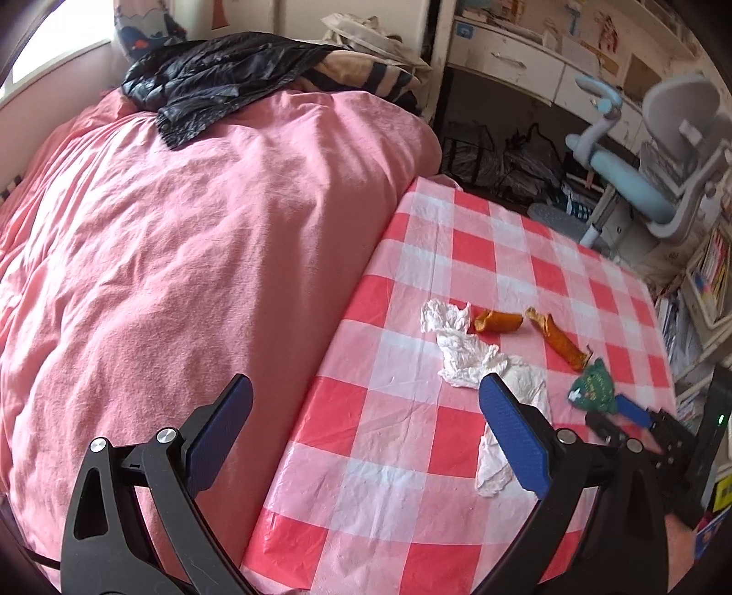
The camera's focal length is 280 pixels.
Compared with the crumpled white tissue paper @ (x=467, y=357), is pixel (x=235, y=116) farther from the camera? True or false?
True
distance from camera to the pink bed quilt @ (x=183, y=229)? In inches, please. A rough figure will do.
8 in
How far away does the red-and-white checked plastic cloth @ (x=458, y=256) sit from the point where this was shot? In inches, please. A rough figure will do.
12 in
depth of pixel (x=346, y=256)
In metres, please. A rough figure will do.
0.26 m
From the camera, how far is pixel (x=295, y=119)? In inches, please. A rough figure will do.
14 in
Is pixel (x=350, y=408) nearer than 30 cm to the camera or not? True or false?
True
